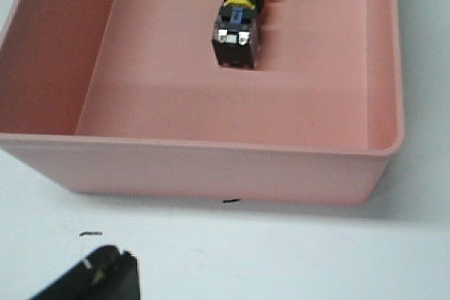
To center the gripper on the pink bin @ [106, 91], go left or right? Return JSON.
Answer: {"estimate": "left"}
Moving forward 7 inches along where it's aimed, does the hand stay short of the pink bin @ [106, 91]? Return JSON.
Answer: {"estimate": true}
